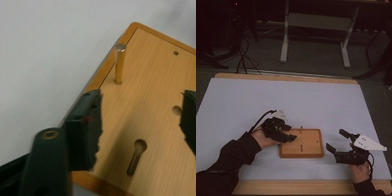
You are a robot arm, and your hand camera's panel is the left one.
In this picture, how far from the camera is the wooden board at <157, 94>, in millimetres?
It's 152 millimetres away.
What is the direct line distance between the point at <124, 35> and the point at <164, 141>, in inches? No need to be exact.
My estimate is 5 inches.
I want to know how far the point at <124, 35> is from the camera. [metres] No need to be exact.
Around 0.18 metres.
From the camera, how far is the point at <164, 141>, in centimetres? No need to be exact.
Somewhere near 13 centimetres.
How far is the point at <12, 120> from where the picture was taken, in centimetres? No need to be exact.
It's roughly 16 centimetres from the lens.
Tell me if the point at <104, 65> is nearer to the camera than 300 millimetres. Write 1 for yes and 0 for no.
1
